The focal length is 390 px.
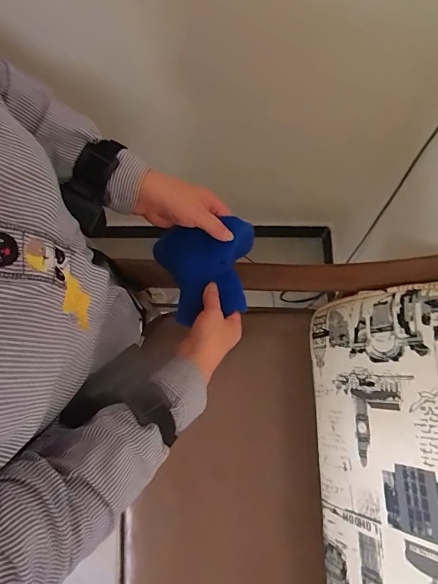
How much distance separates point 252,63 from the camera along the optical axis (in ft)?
2.45

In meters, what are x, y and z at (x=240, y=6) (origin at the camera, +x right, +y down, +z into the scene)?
(0.035, -0.462, 0.636)

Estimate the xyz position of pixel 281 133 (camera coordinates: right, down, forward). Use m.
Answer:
(0.141, -0.357, 0.886)

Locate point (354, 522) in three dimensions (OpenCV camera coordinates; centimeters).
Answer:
(21.0, 35.8, 61.0)

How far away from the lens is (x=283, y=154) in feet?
3.08

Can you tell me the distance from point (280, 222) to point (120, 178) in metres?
0.82

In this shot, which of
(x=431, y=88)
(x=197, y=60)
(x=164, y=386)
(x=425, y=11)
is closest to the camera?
(x=164, y=386)

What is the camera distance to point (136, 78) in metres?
0.89

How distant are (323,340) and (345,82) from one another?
452mm

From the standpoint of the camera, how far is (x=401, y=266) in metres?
0.63

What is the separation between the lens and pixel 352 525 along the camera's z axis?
2.014 ft

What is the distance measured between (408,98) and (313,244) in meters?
0.68

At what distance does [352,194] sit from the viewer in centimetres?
94.1

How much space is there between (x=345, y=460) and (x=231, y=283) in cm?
36.9

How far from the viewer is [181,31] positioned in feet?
2.44

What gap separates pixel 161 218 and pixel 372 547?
0.56 metres

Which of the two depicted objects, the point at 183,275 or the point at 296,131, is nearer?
the point at 183,275

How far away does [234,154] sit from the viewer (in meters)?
1.00

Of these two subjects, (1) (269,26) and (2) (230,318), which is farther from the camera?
(1) (269,26)

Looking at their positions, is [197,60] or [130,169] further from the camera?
[197,60]

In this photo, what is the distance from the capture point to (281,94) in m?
0.79

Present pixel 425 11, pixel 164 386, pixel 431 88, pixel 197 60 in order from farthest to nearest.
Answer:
pixel 197 60 > pixel 431 88 > pixel 425 11 > pixel 164 386

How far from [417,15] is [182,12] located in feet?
1.36
